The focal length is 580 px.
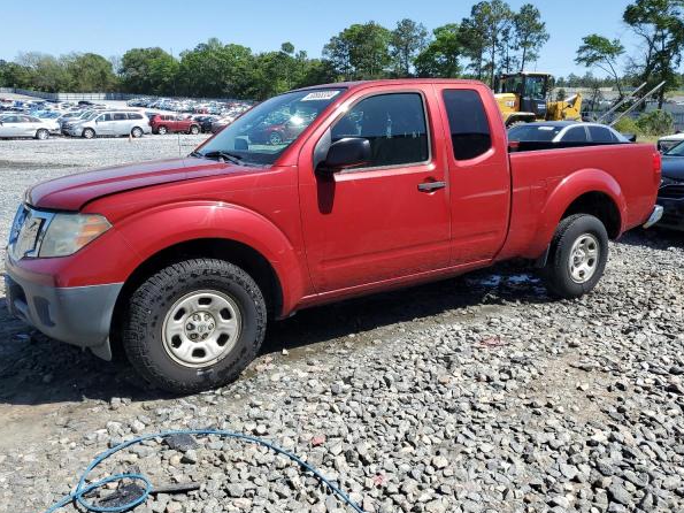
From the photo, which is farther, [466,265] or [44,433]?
[466,265]

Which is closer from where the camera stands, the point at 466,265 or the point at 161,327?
the point at 161,327

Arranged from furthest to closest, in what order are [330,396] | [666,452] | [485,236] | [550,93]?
[550,93] → [485,236] → [330,396] → [666,452]

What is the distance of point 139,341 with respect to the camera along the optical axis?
3362 mm

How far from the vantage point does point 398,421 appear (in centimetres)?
330

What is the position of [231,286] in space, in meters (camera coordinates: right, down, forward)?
(-0.68, 0.19, 3.58)

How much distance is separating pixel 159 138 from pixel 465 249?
109ft

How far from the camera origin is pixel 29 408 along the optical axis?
3458mm

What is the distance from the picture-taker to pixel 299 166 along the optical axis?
3.77 meters

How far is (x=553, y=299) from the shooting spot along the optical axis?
5.52 metres

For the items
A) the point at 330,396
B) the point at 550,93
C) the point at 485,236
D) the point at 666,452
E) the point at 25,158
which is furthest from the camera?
the point at 550,93

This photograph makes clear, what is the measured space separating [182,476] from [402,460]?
1091 mm

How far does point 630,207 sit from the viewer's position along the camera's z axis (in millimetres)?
5684

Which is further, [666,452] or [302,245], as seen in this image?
[302,245]

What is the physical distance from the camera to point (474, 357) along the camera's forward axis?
4.18m

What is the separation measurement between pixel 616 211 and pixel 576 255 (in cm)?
65

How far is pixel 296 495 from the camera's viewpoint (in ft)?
8.91

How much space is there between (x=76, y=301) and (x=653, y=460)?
10.4 feet

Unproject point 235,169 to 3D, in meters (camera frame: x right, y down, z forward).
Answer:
(-0.70, -0.57, 3.78)

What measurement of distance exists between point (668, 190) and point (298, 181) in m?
6.70

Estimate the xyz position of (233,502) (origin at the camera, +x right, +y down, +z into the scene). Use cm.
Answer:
(-49, 111, 265)

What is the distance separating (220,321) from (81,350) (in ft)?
4.26

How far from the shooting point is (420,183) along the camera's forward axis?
4.21 metres
